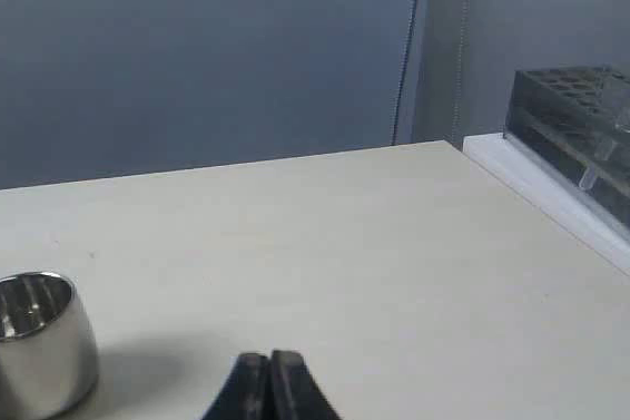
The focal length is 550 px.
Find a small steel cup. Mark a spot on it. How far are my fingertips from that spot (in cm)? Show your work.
Where the fingertips would meet: pixel (269, 389), depth ≈ 12.0 cm
Small steel cup: pixel (27, 334), depth ≈ 31.1 cm
Ahead = object depth - fingertip depth = 31.1 - 12.0 = 19.1 cm
Right of the fingertips ≈ -13.7 cm
Down from the fingertips ≈ 1.9 cm
Distance = sqrt(ahead^2 + right^2 + down^2) = sqrt(19.1^2 + (-13.7)^2 + 1.9^2) = 23.6 cm
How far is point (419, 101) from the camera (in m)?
1.056
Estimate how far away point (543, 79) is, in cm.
61.7
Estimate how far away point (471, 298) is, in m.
0.448
